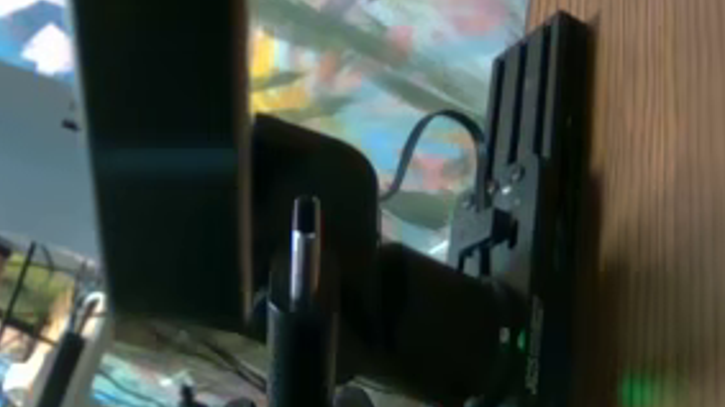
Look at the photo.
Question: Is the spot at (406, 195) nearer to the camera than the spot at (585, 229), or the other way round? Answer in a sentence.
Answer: It's the spot at (585, 229).

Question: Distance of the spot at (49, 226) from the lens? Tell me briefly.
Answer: Somewhere near 29.6 cm.

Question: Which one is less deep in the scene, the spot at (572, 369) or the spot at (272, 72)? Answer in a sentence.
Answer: It looks like the spot at (572, 369) is nearer.

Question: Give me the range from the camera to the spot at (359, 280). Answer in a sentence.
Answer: The camera is 34.1 cm from the spot at (359, 280).

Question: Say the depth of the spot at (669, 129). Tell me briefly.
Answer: Around 38.6 cm.

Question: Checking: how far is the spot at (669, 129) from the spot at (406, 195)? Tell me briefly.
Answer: About 97.7 cm apart.

